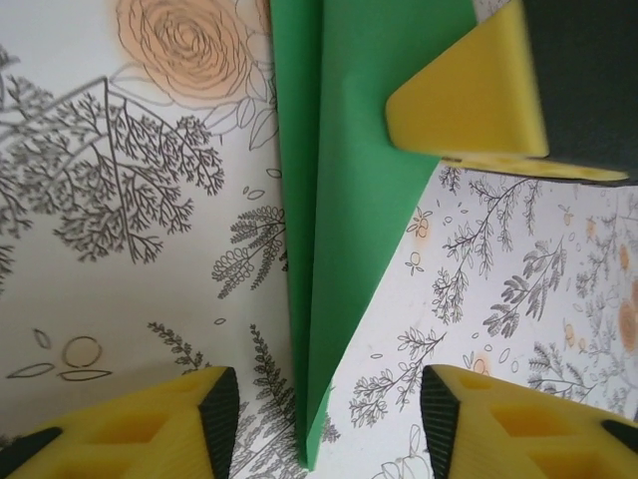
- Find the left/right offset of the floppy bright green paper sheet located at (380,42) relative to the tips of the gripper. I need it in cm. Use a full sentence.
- The left/right gap between the gripper fingers and the floppy bright green paper sheet located at (380,42) measures 1.4 centimeters right.
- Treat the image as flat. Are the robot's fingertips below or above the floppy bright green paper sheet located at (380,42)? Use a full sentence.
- In the image, the robot's fingertips are below the floppy bright green paper sheet located at (380,42).
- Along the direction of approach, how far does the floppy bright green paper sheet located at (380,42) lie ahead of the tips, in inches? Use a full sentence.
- The gripper's remaining advance to be level with the floppy bright green paper sheet located at (380,42) is 2.1 inches.
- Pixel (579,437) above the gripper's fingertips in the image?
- No.
